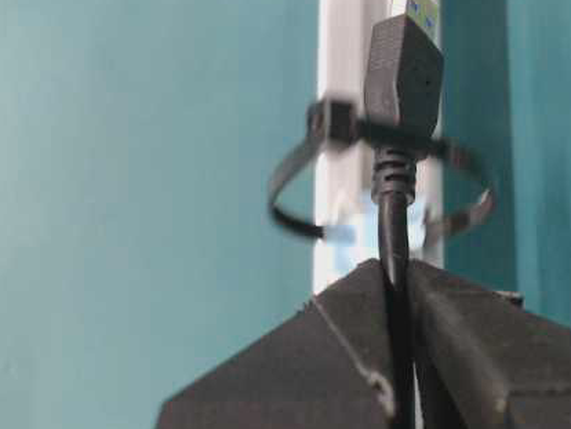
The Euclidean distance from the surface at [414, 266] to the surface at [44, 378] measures 11.9 cm.
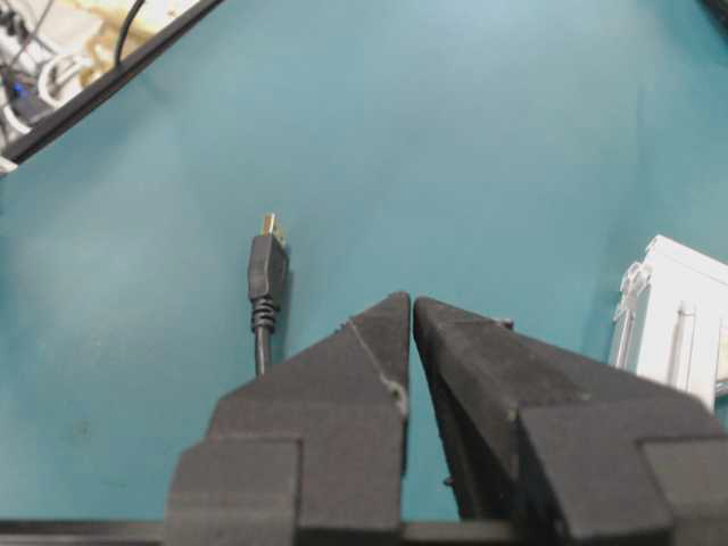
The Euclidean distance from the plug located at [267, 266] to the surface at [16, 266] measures 8.9 cm.
